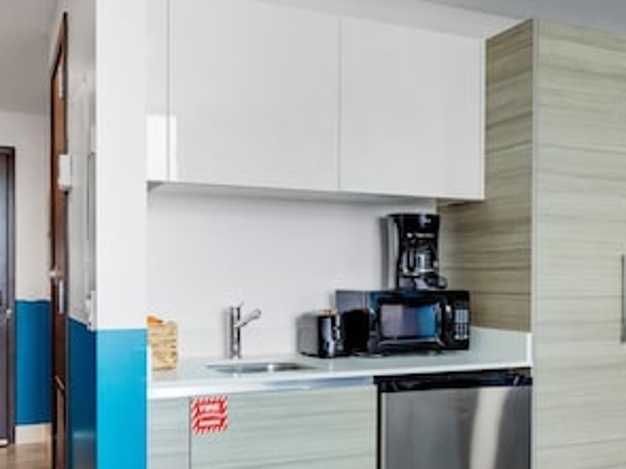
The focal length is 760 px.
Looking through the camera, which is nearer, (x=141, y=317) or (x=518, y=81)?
(x=141, y=317)

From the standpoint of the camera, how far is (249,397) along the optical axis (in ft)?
7.41

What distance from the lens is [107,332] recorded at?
2.08 metres

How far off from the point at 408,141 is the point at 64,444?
1839 mm

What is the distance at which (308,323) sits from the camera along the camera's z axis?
300 cm

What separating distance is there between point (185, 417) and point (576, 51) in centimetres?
196

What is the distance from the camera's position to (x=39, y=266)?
5.63 m

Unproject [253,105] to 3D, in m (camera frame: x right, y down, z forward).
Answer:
(-0.20, -0.44, 2.68)

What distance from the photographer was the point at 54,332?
3730mm

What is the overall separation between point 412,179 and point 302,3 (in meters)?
0.91

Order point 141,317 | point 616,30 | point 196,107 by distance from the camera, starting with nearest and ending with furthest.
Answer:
point 141,317 < point 196,107 < point 616,30

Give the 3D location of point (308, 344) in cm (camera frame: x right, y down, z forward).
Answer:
(-2, 44, 300)

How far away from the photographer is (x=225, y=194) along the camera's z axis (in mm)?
2965

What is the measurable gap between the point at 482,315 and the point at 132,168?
1.56 m

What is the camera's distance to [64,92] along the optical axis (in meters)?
3.11

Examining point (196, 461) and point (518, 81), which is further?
point (518, 81)

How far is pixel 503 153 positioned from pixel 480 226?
307 millimetres

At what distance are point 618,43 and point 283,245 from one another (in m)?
1.54

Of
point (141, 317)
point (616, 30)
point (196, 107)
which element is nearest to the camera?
point (141, 317)

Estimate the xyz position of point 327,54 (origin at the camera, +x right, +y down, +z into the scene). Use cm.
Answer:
(6, -65, 281)

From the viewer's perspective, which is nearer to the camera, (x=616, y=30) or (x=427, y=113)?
(x=427, y=113)

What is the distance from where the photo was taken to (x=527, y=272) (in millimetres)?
2786

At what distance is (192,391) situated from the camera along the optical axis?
2194 mm
